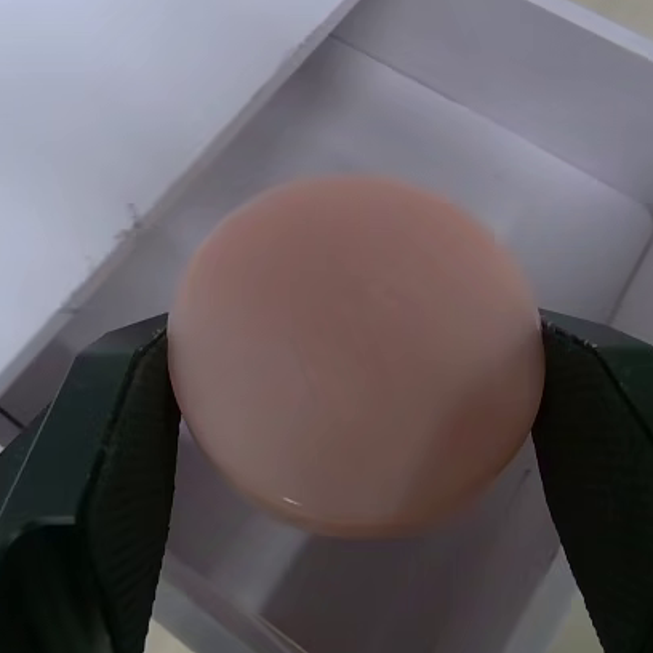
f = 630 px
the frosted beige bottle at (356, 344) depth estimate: 8.1 centimeters
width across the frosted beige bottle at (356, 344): 4.9 centimeters
